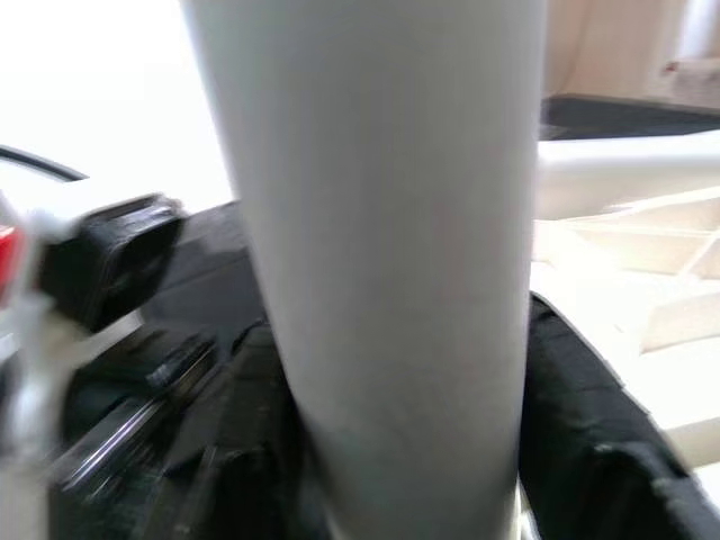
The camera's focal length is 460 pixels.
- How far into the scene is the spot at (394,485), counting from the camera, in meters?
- Approximately 0.063 m
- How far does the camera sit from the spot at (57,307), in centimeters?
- Approximately 11.6 cm
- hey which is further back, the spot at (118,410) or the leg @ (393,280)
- The spot at (118,410)
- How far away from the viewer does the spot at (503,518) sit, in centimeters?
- Approximately 7.1 cm
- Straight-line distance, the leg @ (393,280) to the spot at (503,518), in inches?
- Approximately 1.8 in
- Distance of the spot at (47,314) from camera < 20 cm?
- Yes
